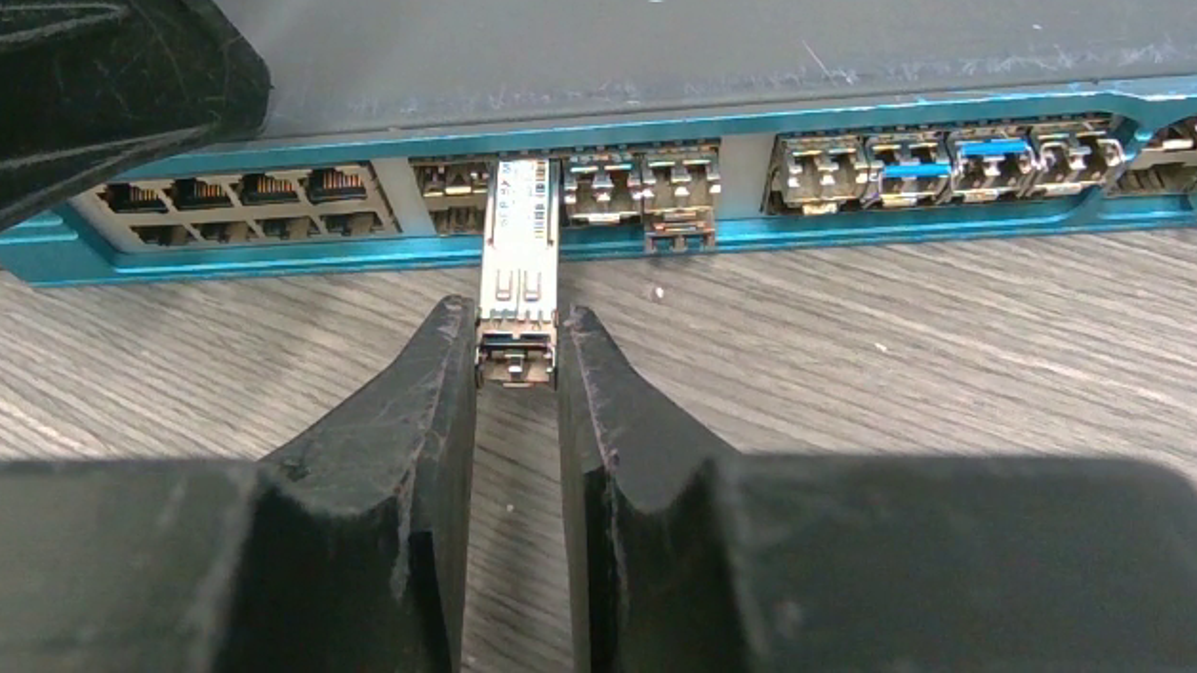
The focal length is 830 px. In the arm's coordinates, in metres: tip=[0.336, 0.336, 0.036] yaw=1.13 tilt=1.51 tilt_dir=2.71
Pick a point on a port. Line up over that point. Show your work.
Port: pixel (130, 197)
Where the gripper would land: (516, 325)
Offset right in the image ≈ -0.080 m
Offset up in the image ≈ 0.032 m
Image right, in the arm's axes = (cos(yaw), sin(yaw)) = (cos(1.13), sin(1.13)) = (0.427, 0.904)
Image up, in the arm's axes = (-sin(yaw), cos(yaw)) = (-0.904, 0.427)
Move = offset right · image right + offset up · image up = -0.080 · (0.427, 0.904) + 0.032 · (-0.904, 0.427) = (-0.063, -0.059) m
New position = tip + move = (0.336, 0.336) + (-0.063, -0.059) = (0.273, 0.277) m
Length of the move = √((-0.063)² + (-0.059)²) = 0.086 m
Lined up to begin with (within 0.02 m)? 0.086 ≥ 0.02, so no
